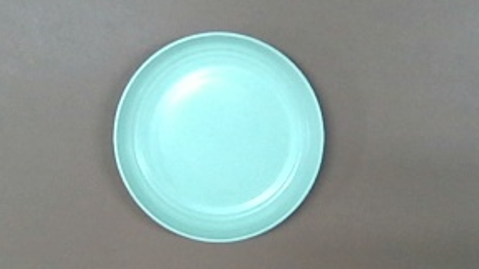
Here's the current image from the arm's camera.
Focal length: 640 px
The mint plate is roughly 20.0 centimeters across.
